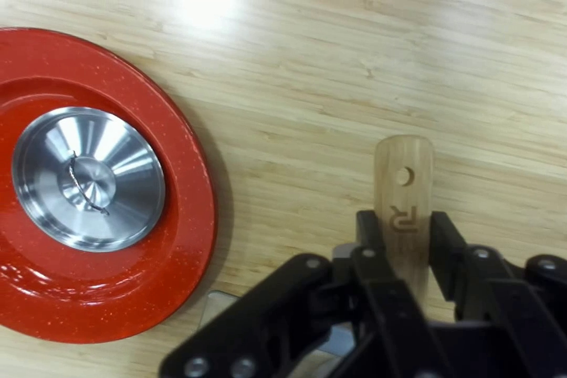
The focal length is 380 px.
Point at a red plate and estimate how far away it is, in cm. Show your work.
Pixel: (82, 297)
Edges: (108, 51), (108, 340)
Apparent span = 340 − 51 = 289 px
Real span ≈ 23.8 cm
Distance = focal length × real span / apparent span = 380 × 23.8 / 289 = 31.3 cm
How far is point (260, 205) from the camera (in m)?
0.329
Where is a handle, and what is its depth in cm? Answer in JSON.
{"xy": [71, 166], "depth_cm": 30.3}
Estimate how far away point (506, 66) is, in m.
0.299
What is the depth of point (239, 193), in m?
0.326
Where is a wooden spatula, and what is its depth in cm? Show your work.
Pixel: (405, 151)
Edges: (378, 219), (429, 220)
Apparent span = √((429 − 378)² + (220 − 219)²) = 51 px
Real span ≈ 2.2 cm
Distance = focal length × real span / apparent span = 380 × 2.2 / 51 = 16.4 cm
